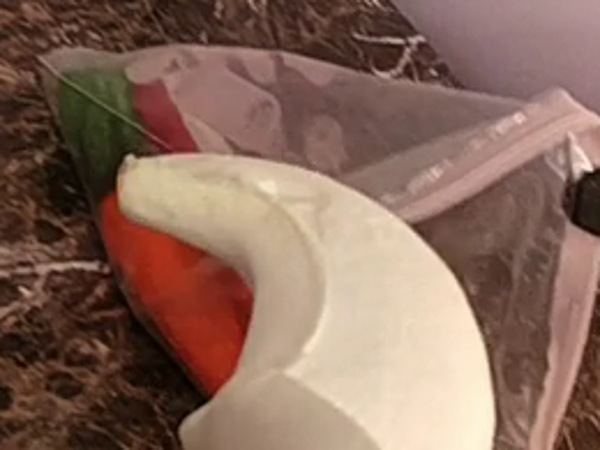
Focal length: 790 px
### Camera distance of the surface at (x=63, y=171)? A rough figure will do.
Around 42 cm.

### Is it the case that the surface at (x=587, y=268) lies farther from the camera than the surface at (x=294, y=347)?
Yes.

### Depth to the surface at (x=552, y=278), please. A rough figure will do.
Around 26 cm.

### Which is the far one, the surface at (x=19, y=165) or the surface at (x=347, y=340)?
The surface at (x=19, y=165).

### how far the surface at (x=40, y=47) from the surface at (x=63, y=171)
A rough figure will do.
Around 10 cm.

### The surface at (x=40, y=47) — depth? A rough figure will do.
Around 46 cm.

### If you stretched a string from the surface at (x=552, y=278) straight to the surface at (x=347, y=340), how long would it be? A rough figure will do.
Around 19 cm.

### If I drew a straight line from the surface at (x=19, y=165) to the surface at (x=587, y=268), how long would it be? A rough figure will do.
Around 29 cm.

